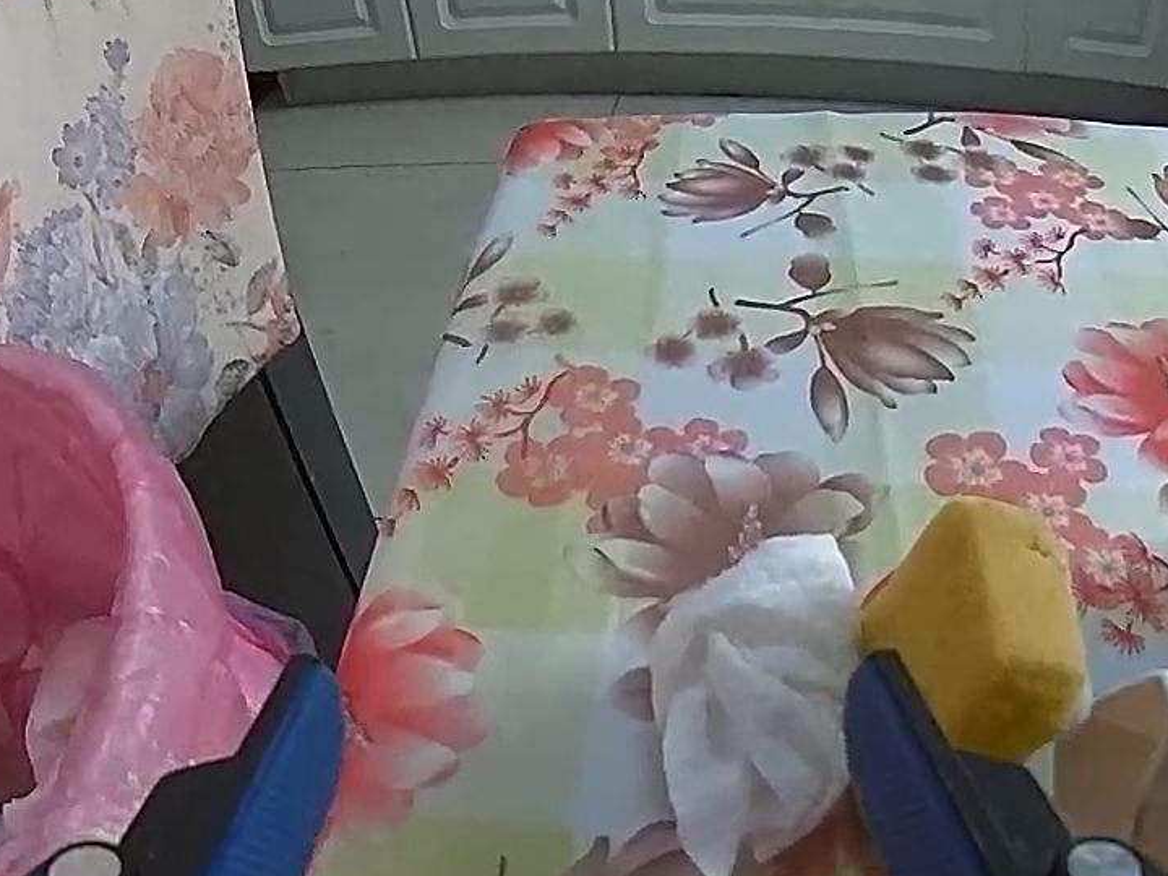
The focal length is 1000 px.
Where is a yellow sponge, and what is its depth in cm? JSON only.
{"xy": [974, 607], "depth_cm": 18.0}
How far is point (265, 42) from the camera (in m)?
1.826
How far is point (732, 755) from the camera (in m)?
0.199
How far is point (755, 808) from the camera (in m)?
0.197
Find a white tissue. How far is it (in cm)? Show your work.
Pixel: (748, 665)
Endpoints: (754, 547), (754, 854)
Span in pixels = 854 - 547 = 307 px
Real span: about 6.7 cm
Depth = focal length * real span / span in pixels = 1000 * 6.7 / 307 = 21.8 cm
